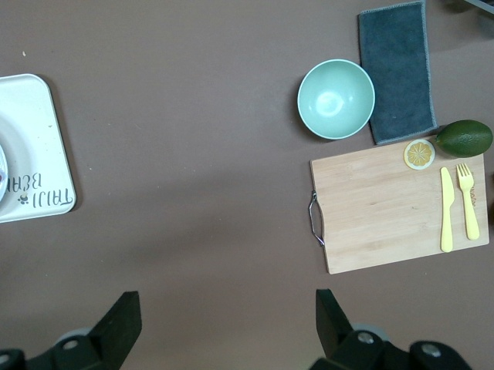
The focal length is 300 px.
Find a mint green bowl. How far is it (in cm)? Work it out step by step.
Position in the image: (336, 95)
Endpoints: (318, 64), (353, 133)
Apparent size = √((353 - 318)² + (133 - 64)²) = 77 px
True size ≈ 13.4 cm
Distance = focal length × true size / apparent size = 300 × 13.4 / 77 = 52.2 cm
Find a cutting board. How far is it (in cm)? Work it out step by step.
Position in the image: (381, 206)
Endpoints: (393, 144), (413, 257)
Apparent size = √((413 - 393)² + (257 - 144)²) = 115 px
True size ≈ 23.4 cm
Distance = focal length × true size / apparent size = 300 × 23.4 / 115 = 61.0 cm
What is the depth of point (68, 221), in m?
0.59
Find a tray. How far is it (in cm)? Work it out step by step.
Position in the image: (40, 186)
Endpoints: (37, 77), (37, 216)
Apparent size = 216 - 77 = 139 px
True size ≈ 26.7 cm
Distance = focal length × true size / apparent size = 300 × 26.7 / 139 = 57.6 cm
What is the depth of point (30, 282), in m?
0.61
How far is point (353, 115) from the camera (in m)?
0.54
